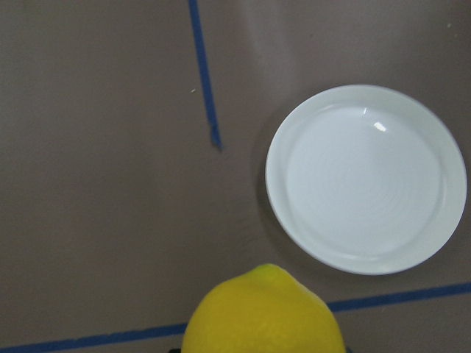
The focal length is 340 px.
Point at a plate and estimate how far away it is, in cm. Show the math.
Pixel: (366, 183)
Endpoints: (275, 134), (456, 224)
Apparent size = sqrt((456 - 275)**2 + (224 - 134)**2) = 202 px
Actual size ~ 18.9 cm
Depth = focal length * actual size / apparent size = 340 * 18.9 / 202 = 31.8 cm
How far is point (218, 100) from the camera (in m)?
0.360
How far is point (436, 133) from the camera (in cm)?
32.9
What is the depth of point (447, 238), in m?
0.316
